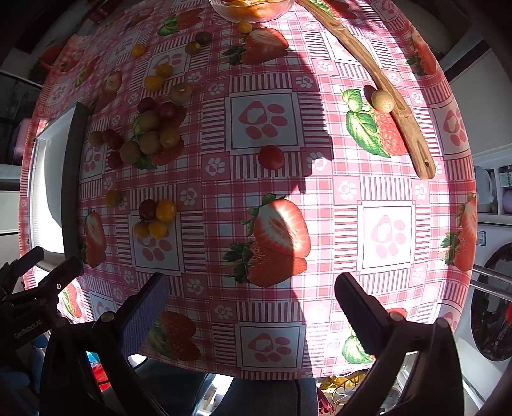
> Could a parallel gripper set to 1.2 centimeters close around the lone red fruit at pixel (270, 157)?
no
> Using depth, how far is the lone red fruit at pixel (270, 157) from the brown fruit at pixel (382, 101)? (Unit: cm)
13.7 centimeters
